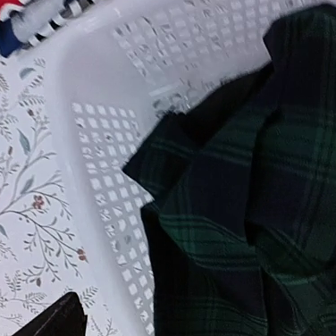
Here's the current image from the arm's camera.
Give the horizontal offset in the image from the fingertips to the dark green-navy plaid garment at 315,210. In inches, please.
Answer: Right 2.2 inches
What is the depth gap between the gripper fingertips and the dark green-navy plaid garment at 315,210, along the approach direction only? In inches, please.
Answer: Approximately 2.5 inches
